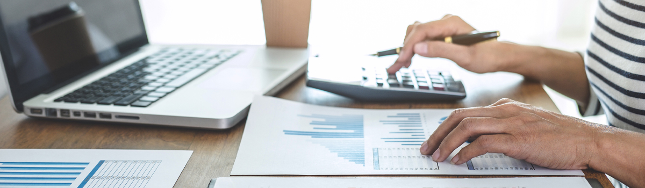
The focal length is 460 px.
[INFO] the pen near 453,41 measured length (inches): 5.6
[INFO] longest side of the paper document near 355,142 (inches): 10.8
